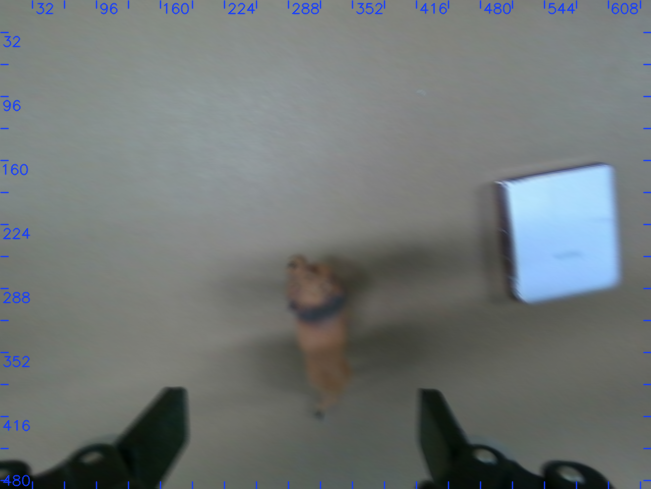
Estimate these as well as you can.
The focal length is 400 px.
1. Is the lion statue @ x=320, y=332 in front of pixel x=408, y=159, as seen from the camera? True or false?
True.
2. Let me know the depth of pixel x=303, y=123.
26.0 cm.
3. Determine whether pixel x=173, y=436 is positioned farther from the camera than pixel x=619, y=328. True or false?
False.
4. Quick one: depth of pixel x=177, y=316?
27.6 cm.
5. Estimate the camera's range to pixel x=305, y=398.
28.8 cm.
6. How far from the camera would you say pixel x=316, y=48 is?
25.3 cm.
